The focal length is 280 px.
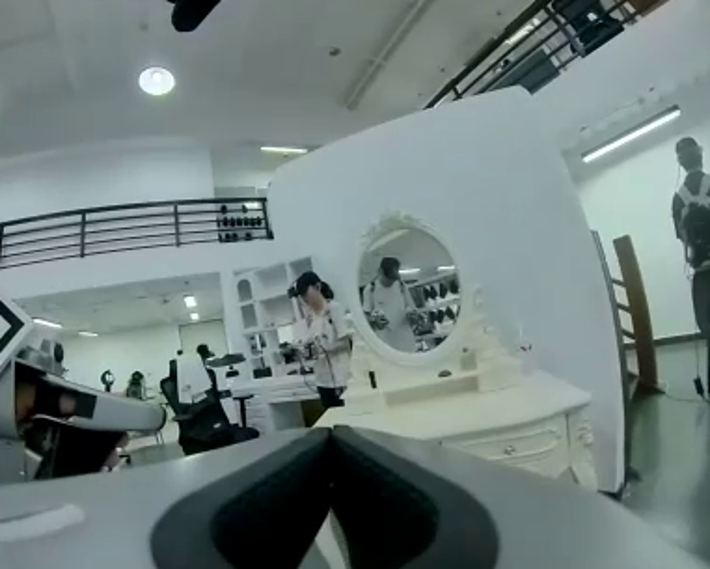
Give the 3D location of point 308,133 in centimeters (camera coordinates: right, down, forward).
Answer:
(-92.2, -312.7, 535.7)

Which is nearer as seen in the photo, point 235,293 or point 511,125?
point 511,125

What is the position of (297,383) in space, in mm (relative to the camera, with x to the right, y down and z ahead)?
(-483, 842, 2273)

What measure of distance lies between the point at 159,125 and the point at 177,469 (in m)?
5.857

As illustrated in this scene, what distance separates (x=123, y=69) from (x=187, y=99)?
1.162 meters

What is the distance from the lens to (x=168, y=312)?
426.6 cm

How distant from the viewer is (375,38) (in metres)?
3.961

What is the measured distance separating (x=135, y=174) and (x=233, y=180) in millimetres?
1764

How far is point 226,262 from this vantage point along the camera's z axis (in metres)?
3.973

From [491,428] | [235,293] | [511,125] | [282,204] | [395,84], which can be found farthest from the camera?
[395,84]

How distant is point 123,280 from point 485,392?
4380 millimetres

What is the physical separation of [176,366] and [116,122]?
442.8 centimetres

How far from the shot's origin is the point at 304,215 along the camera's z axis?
2945 mm

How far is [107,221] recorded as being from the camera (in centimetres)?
329.4

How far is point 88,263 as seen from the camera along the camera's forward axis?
119.10 inches

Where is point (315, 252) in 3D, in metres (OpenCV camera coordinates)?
(-0.376, -0.307, 2.685)

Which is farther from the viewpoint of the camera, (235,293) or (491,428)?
(235,293)

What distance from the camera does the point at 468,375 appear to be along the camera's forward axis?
104.2cm

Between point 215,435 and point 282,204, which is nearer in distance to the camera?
point 215,435

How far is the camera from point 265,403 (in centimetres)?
224.4

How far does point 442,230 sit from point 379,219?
284 mm

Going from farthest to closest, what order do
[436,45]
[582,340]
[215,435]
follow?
1. [436,45]
2. [215,435]
3. [582,340]

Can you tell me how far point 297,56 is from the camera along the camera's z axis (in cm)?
392.3
